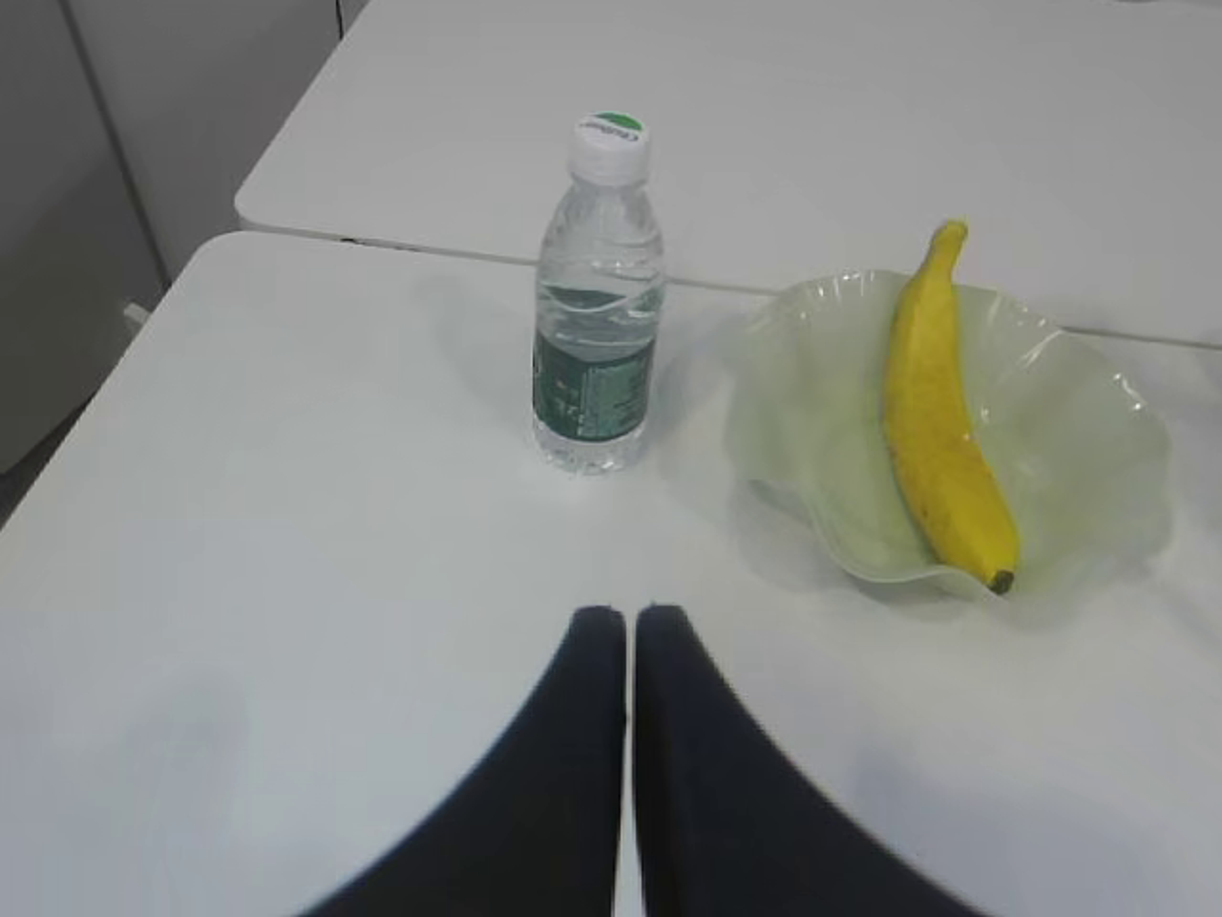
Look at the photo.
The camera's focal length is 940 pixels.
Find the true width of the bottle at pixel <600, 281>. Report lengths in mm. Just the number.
55
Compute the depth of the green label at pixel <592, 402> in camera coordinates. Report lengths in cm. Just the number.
42.8
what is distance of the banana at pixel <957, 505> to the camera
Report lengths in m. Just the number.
0.423
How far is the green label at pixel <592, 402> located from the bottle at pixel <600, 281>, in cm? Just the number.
6.2
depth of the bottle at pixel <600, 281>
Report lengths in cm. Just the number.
39.1
